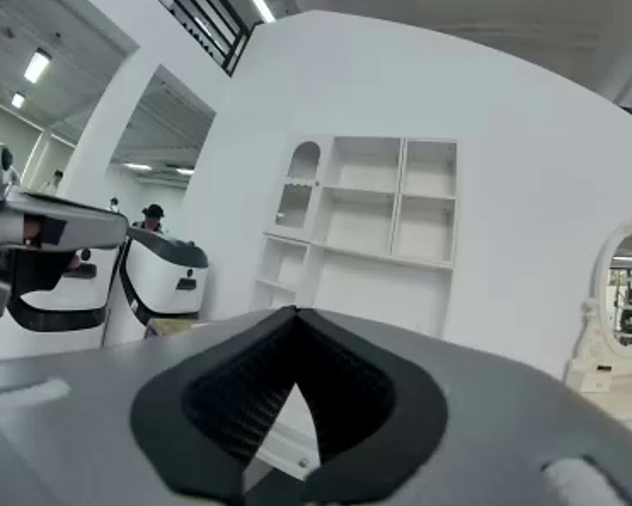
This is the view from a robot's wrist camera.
camera depth of point (x=74, y=125): 3.18 metres
point (x=183, y=309) z distance from camera: 1.43 metres
more distant: point (x=390, y=130) or point (x=503, y=212): point (x=390, y=130)
line length point (x=503, y=212) to point (x=390, y=130): 0.81 metres
point (x=494, y=327) distance from lens: 1.17 metres
point (x=331, y=84) camera depth: 1.65 metres
